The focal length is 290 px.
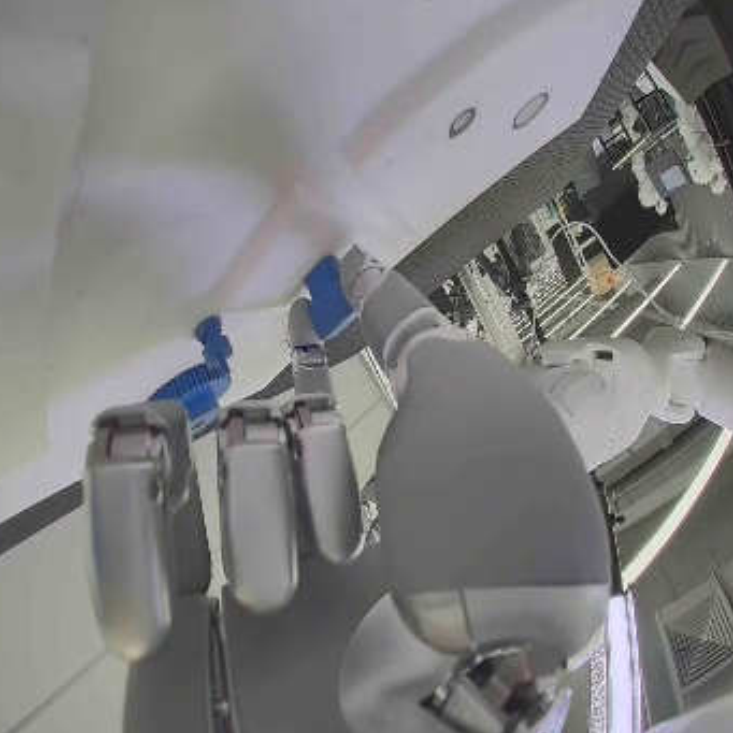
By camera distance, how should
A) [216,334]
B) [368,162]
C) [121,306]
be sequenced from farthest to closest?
[216,334] > [368,162] > [121,306]

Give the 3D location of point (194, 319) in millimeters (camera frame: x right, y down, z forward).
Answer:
(-75, -17, 114)

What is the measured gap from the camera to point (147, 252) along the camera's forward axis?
0.215 ft

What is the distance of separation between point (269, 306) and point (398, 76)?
0.381 feet

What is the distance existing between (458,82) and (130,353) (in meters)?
0.146

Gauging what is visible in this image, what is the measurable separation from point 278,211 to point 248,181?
0.020m

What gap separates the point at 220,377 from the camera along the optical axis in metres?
0.165

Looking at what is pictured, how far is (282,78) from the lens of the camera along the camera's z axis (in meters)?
0.052

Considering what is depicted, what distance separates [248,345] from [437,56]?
0.549ft

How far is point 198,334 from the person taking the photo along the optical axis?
0.407 ft

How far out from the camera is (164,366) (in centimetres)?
12.5

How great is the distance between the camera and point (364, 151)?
91mm

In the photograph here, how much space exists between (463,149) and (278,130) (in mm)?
97

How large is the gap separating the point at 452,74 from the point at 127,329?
130 millimetres

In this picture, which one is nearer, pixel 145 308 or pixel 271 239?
pixel 145 308

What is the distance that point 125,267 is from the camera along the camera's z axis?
0.206ft

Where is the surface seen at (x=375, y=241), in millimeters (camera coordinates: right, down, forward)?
(5, -59, 166)

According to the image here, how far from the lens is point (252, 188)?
0.076 metres

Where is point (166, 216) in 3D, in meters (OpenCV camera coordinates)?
(-0.052, -0.032, 0.062)

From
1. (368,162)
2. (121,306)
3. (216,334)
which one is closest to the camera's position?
(121,306)

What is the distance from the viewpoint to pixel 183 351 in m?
0.129

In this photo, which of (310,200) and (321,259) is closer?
(310,200)
